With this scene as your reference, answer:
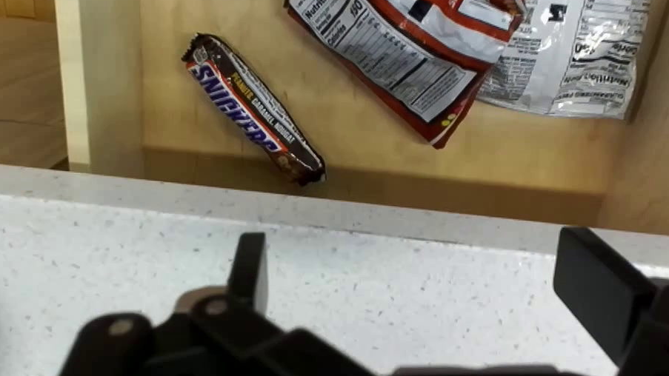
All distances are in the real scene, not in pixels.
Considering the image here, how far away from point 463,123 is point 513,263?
15.0cm

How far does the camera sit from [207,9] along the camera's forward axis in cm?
35.6

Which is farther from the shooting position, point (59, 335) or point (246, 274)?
point (59, 335)

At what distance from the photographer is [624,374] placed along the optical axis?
0.090 meters

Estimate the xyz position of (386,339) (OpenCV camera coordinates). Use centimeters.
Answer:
(2.5, 7.5, 26.9)

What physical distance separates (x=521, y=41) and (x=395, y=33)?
8.2 centimetres

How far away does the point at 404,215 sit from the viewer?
27.1cm

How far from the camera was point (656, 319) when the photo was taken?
0.359 ft

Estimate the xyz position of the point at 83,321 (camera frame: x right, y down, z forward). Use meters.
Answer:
(-0.127, 0.067, 0.267)

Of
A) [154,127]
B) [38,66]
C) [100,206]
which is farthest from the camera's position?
[38,66]

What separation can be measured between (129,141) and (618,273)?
310 millimetres

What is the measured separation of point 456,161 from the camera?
39.0 centimetres

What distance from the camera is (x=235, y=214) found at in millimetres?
253

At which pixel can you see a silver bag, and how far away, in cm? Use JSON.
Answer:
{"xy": [578, 26], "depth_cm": 33.9}

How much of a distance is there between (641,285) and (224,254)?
0.174 meters

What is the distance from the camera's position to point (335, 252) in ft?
0.828

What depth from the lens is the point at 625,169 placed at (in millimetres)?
369

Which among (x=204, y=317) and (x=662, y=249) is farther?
(x=662, y=249)
